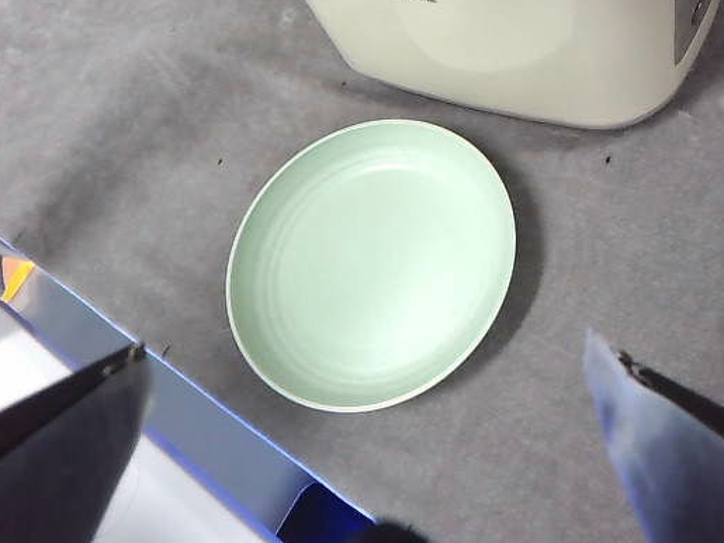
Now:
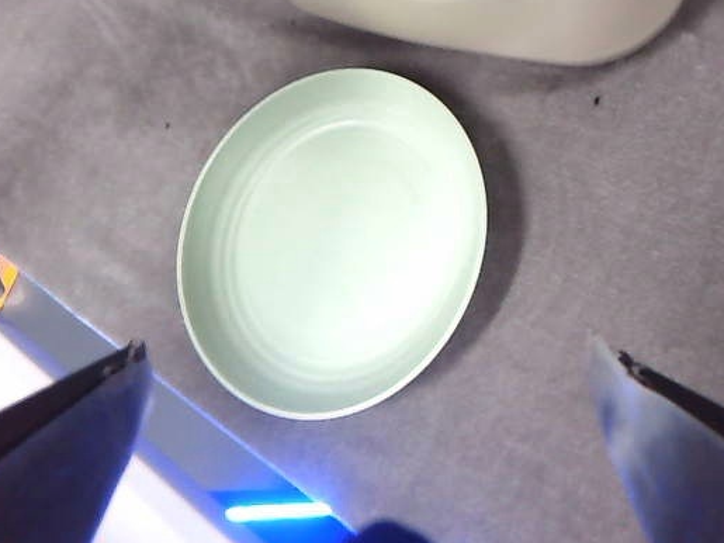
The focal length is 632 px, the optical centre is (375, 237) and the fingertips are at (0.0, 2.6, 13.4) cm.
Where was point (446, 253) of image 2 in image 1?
[474, 278]
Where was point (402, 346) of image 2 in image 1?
[431, 354]
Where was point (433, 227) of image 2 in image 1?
[464, 255]
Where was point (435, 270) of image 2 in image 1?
[464, 291]
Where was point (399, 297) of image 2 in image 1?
[430, 313]
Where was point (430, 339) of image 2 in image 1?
[458, 349]
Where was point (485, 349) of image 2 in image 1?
[507, 360]
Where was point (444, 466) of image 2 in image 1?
[466, 462]
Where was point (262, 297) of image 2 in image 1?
[301, 310]
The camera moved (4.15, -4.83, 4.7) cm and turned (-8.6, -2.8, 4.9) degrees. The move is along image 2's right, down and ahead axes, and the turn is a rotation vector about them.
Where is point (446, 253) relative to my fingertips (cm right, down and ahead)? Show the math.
Match in image 1: (474, 278)
Lens distortion: small
With the camera's turn undone = (474, 278) rotated by (8.6, 2.8, -4.9) degrees = (505, 173)
Disparity in y = 173 - 253 = -80 px
Pixels from centre = 173 - 237 = -64 px
Depth = (focal length · move down - pixels from centre · move ahead) / disparity = (632 · (-4.83) - (-64) · 4.7) / (-80) = (-3052.56 - (-300.8)) / (-80) = -2751.76 / (-80) = 34.4 cm
Right of the camera = (x - centre x) · depth / focal length = (446 - 375) · 34.4 / 632 = 3.9 cm
Down from the camera = (y - centre y) · depth / focal length = (253 - 237) · 34.4 / 632 = 0.9 cm
From the fingertips = (right, down, depth) - fingertips = (3.9, 0.9, 34.4) - (0.0, 2.6, 13.4) = (3.9, -1.7, 21.0) cm
Between the fingers? no
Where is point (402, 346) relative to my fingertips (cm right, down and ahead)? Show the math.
Match in image 1: (431, 354)
Lens distortion: small
With the camera's turn undone = (431, 354) rotated by (8.6, 2.8, -4.9) degrees = (467, 252)
Disparity in y = 252 - 346 = -94 px
Pixels from centre = 252 - 237 = 15 px
Depth = (focal length · move down - pixels from centre · move ahead) / disparity = (632 · (-4.83) - 15 · 4.7) / (-94) = (-3052.56 - 70.5) / (-94) = -3123.06 / (-94) = 33.2 cm
Right of the camera = (x - centre x) · depth / focal length = (402 - 375) · 33.2 / 632 = 1.4 cm
Down from the camera = (y - centre y) · depth / focal length = (346 - 237) · 33.2 / 632 = 5.7 cm
From the fingertips = (right, down, depth) - fingertips = (1.4, 5.7, 33.2) - (0.0, 2.6, 13.4) = (1.4, 3.1, 19.8) cm
Between the fingers? no
